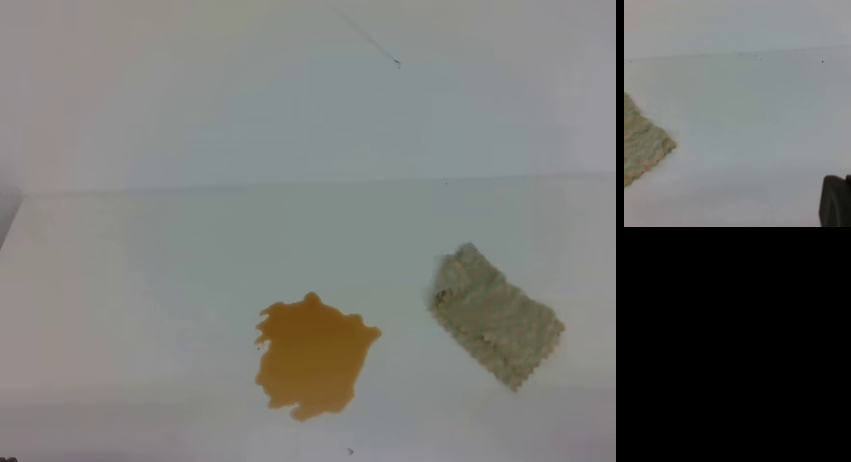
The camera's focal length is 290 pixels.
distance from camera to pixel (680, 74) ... 20.1 inches
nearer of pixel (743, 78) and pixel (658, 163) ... Pixel (658, 163)
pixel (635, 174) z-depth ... 12.4 inches
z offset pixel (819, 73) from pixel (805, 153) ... 6.9 inches
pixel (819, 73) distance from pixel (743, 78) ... 5.8 inches
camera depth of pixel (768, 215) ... 11.5 inches
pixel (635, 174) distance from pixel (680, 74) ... 9.4 inches
